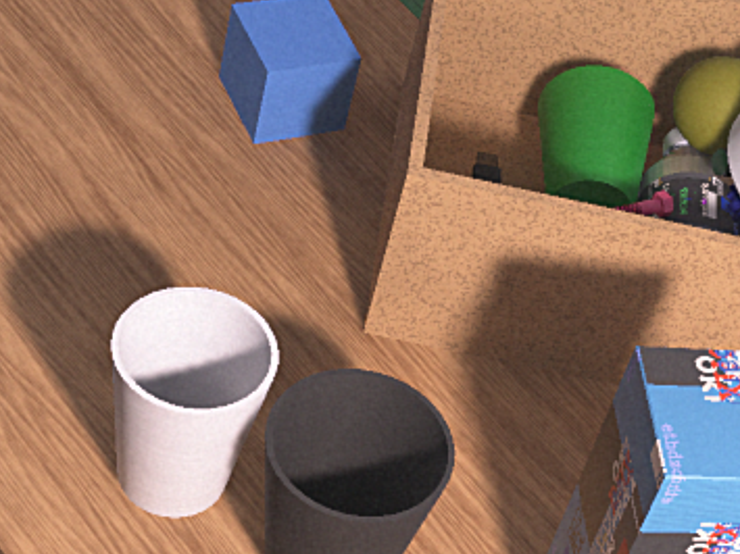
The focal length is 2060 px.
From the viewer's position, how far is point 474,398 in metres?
1.076

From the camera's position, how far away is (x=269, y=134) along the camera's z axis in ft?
3.841

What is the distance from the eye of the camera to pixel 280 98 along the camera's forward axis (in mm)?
1151

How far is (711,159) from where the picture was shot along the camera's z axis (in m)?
1.119

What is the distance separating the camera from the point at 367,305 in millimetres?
1103

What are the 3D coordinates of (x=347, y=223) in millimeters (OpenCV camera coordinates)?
(-13, -29, 1143)

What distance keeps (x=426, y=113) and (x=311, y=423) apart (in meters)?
0.174

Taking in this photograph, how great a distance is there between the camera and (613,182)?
3.661 feet

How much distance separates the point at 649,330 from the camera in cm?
106.5

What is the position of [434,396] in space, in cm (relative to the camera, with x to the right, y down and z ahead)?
(3.3, 6.2, 107.2)

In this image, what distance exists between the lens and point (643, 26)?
1.166 meters

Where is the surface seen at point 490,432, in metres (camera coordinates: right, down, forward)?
(0.062, 0.080, 1.063)

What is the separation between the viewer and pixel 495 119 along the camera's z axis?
47.92 inches
